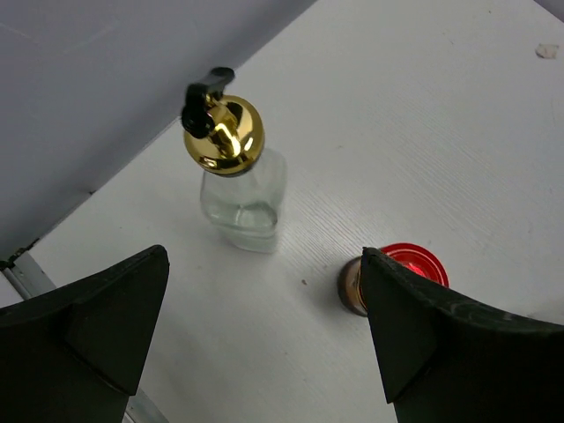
<question>Distance of the spot at (342, 366) from camera < 20 centimeters? Yes or no?</question>
<answer>No</answer>
<question>Distance of the spot at (303, 40) from camera < 70 centimeters? Yes or no?</question>
<answer>Yes</answer>
<question>Distance of the spot at (489, 233) from camera < 100 centimeters? Yes or no?</question>
<answer>Yes</answer>
<question>Distance of the spot at (241, 295) from camera < 90 centimeters? Yes or no?</question>
<answer>Yes</answer>
<question>Distance of the spot at (237, 359) from camera < 90 centimeters? Yes or no?</question>
<answer>Yes</answer>
<question>Distance of the spot at (396, 347) from camera < 20 centimeters? Yes or no?</question>
<answer>Yes</answer>
<question>How far off is the spot at (104, 184) from whoever took this picture? Give it in centimetres. Leave out the unit.</question>
<answer>43</answer>
<question>Let me check the distance from the spot at (303, 40) to the spot at (489, 233). Give it in centimetres. Leave out the unit.</question>
<answer>34</answer>
